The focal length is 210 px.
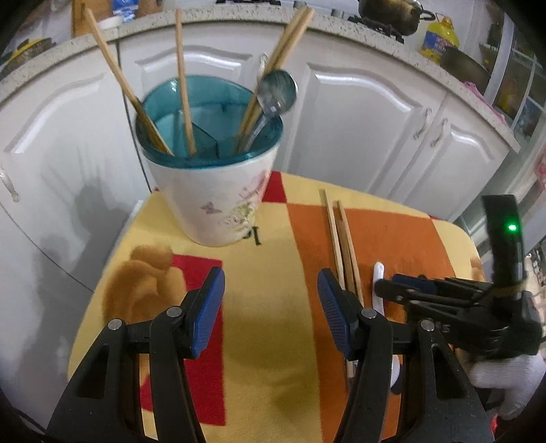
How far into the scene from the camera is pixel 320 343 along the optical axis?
167 millimetres

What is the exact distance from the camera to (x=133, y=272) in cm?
18.2

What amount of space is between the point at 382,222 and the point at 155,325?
292 mm

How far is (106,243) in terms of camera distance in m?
0.52

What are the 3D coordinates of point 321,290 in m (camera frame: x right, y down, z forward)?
(0.029, 0.038, 0.113)

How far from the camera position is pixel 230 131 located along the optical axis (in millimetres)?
198

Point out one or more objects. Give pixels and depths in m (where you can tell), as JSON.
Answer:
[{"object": "pot", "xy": [392, 13]}, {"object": "floral utensil holder", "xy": [218, 191], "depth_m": 0.142}, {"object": "patterned mat", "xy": [266, 326], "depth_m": 0.173}, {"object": "oil bottle", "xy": [440, 37]}, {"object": "metal spoon", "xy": [276, 91], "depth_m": 0.145}]

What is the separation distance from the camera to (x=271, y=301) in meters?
0.19

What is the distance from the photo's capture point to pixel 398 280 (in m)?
0.19

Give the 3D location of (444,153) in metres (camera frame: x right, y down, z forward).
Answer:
(0.553, -0.221, 0.467)

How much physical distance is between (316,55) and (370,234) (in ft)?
1.31

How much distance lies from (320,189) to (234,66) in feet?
1.20

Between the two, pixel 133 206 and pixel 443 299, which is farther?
pixel 133 206

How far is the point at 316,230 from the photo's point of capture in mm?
246

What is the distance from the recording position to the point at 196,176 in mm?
126

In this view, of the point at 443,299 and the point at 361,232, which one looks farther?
the point at 361,232

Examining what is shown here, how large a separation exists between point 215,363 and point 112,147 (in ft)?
2.08

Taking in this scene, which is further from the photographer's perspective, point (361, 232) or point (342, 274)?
point (361, 232)
